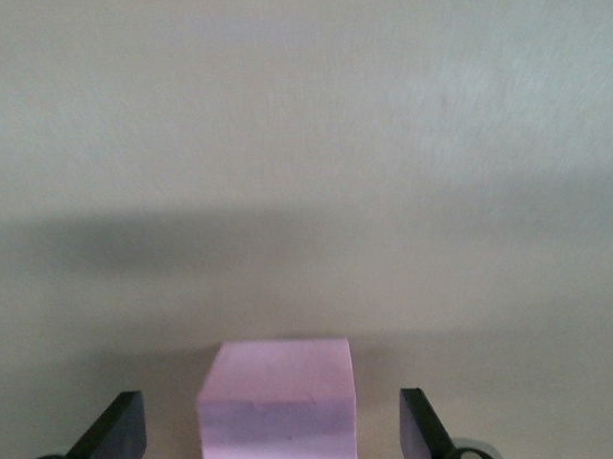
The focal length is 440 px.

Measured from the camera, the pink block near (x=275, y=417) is 16.0 cm away.
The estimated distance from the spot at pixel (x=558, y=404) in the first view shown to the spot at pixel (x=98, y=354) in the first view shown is 23.7 cm.
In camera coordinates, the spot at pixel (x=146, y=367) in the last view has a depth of 21.7 cm.
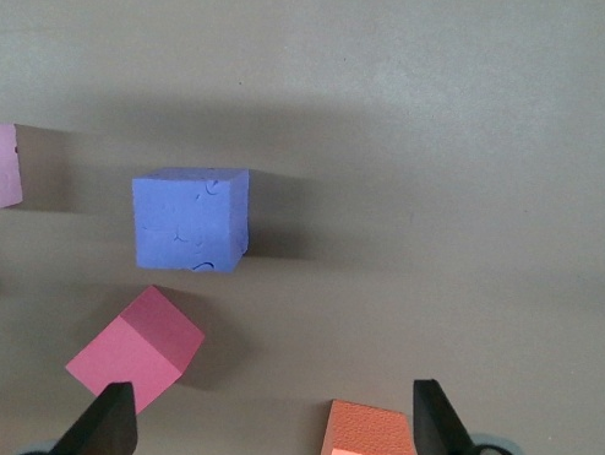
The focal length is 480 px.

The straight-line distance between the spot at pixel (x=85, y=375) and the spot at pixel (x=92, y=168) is 14.8 cm.
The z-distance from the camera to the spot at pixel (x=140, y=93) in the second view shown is 33.8 cm.
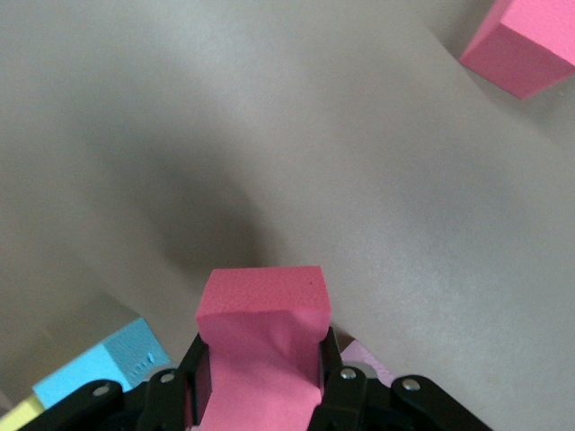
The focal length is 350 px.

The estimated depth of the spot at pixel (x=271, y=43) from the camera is 29.1 cm.
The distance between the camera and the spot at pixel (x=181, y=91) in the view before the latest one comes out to 33.5 cm.
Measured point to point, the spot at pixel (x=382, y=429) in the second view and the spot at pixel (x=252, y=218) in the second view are 18.7 cm apart.
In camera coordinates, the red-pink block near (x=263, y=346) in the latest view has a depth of 13.9 cm.
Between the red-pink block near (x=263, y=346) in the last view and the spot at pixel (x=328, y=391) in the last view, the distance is 4.0 cm.
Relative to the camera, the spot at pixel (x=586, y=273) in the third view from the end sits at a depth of 21.0 cm.
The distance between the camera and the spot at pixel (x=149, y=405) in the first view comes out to 22.0 cm.
